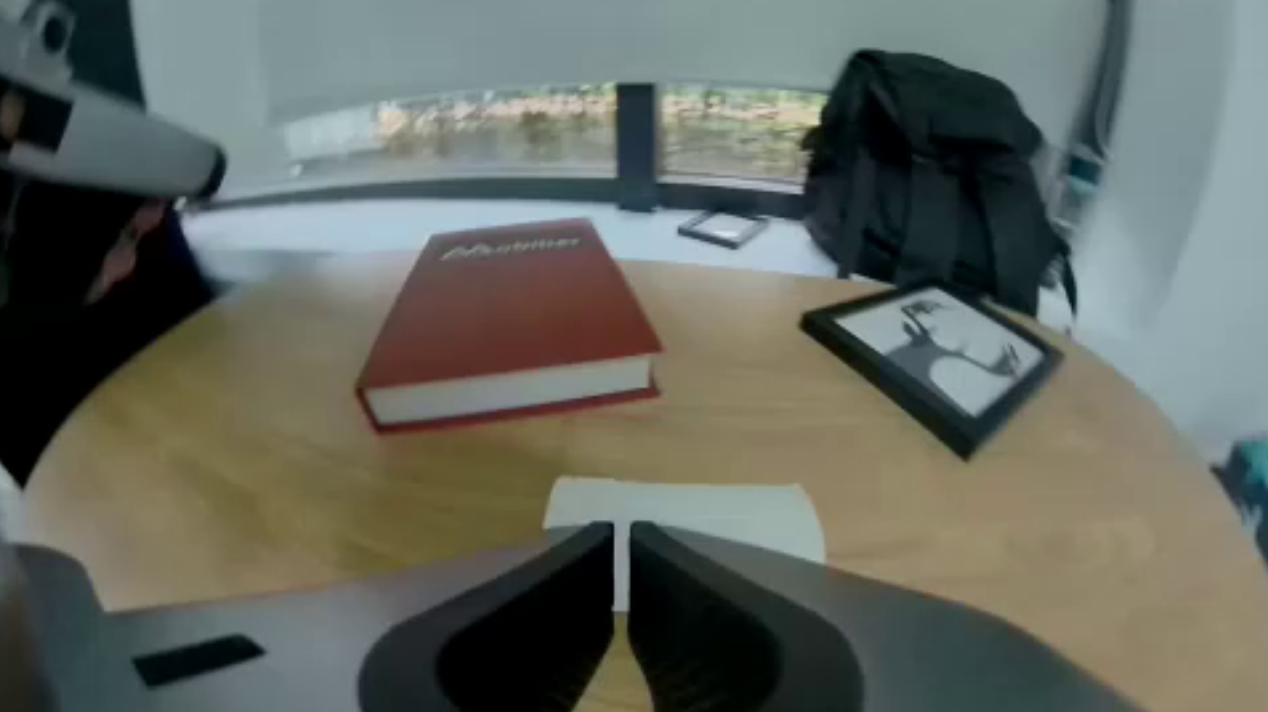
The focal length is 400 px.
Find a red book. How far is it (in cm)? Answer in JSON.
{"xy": [522, 320], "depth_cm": 24.3}
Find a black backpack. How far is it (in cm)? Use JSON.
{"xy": [923, 181], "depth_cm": 43.5}
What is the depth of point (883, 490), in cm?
17.7
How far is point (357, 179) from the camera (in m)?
0.867
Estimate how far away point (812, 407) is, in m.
0.227
